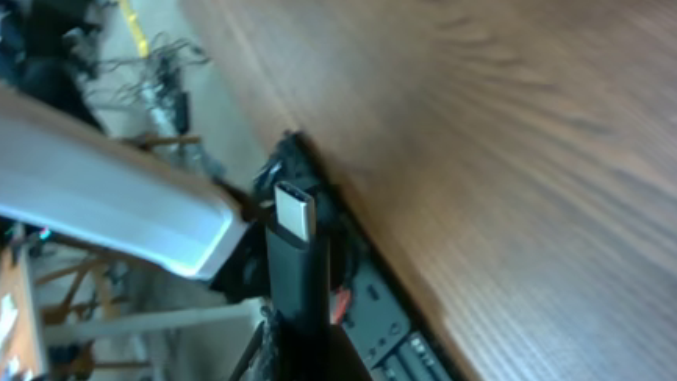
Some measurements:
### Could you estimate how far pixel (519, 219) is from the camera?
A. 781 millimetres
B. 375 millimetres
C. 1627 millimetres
B

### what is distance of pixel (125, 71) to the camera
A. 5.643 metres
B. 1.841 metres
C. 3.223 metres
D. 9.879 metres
C

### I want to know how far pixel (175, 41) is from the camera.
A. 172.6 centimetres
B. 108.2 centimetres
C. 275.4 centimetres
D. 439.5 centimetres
C

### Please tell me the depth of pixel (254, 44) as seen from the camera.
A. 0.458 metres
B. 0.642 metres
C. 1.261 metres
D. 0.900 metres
B

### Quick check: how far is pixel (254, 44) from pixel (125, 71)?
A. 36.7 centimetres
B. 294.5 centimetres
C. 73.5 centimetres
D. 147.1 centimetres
B

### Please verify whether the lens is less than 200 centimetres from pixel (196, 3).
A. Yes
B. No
A

